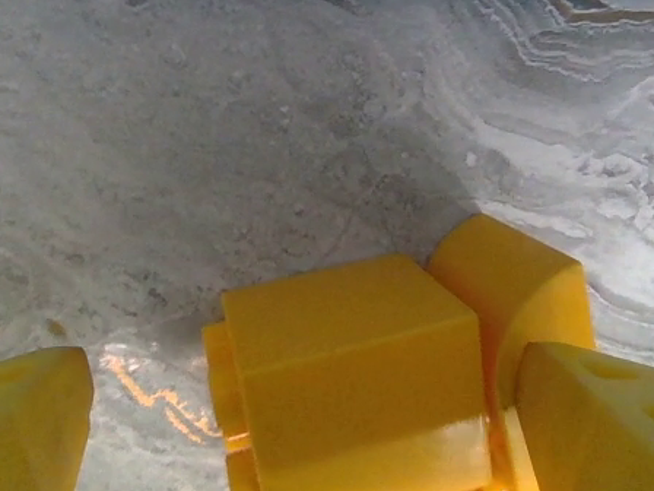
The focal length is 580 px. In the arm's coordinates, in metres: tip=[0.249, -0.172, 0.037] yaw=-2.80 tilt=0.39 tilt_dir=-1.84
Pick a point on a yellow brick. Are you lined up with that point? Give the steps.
Yellow brick: pixel (352, 352)
Going straight down, the gripper lands at: (301, 377)
Error right in the picture ≈ 0.007 m
Error up in the picture ≈ 0.007 m
Picture right, in the arm's axes = (cos(yaw), sin(yaw)) = (cos(-2.80), sin(-2.80)) = (-0.942, -0.335)
Picture up, in the arm's axes = (-sin(yaw), cos(yaw)) = (0.335, -0.942)
Move = error right · picture right + error up · picture up = 0.007 · (-0.942, -0.335) + 0.007 · (0.335, -0.942) = (-0.004, -0.009) m
Goal = tip + move = (0.249, -0.172) + (-0.004, -0.009) = (0.245, -0.181) m
Length of the move = √((-0.004)² + (-0.009)²) = 0.010 m
Lined up (within 0.02 m)? 0.010 < 0.02, so yes
